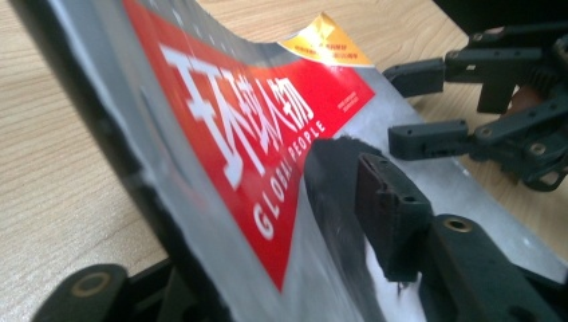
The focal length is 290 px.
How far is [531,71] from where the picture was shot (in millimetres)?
171

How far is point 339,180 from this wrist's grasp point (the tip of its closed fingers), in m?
0.043

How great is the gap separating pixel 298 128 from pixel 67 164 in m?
0.102

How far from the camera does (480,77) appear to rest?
0.611 feet

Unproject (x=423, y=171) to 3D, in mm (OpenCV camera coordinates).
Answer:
(90, 6, 188)

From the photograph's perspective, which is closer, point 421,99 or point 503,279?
point 503,279

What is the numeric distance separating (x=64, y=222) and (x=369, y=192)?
0.345 ft

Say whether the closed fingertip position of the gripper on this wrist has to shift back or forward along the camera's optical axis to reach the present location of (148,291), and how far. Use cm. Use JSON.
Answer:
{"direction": "back", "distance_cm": 5.1}

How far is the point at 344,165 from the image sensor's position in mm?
163

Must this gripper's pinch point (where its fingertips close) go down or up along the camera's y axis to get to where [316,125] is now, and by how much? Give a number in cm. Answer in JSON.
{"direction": "up", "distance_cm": 2.8}

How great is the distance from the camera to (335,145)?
167 mm

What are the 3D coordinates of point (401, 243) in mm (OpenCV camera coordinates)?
(29, 21, 72)

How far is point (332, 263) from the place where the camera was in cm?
12.1

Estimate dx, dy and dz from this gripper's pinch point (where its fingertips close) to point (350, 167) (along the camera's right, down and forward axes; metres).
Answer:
(0.028, -0.004, 0.051)

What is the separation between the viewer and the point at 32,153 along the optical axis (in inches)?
4.23

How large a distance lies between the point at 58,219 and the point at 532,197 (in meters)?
0.311

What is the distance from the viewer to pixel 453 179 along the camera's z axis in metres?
0.197

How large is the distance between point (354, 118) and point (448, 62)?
74 mm

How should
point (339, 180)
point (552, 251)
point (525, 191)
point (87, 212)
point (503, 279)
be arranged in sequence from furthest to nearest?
point (525, 191) > point (552, 251) > point (339, 180) > point (87, 212) > point (503, 279)

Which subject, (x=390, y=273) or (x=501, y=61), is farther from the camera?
(x=501, y=61)

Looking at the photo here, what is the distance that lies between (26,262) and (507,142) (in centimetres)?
20.7

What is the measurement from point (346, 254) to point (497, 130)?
100 millimetres

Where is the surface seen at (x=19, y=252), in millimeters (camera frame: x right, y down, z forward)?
(-86, 30, 94)

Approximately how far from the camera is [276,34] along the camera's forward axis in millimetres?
197

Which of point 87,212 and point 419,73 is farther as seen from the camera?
point 419,73

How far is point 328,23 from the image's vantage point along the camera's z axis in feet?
0.672

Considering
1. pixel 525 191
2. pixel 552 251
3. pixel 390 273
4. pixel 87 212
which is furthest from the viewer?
pixel 525 191
